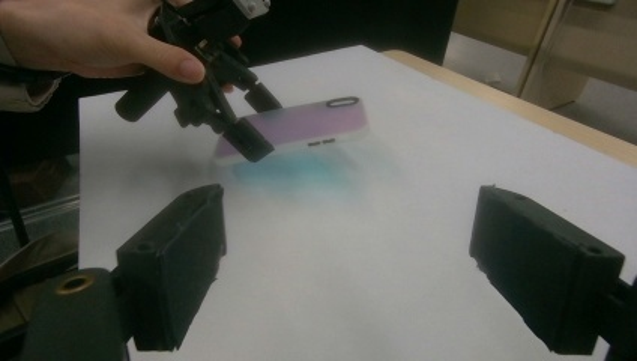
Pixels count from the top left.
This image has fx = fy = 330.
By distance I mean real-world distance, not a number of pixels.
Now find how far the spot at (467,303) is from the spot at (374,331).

0.07 metres

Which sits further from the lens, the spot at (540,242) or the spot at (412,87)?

The spot at (412,87)

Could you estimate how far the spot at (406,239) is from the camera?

0.26 metres

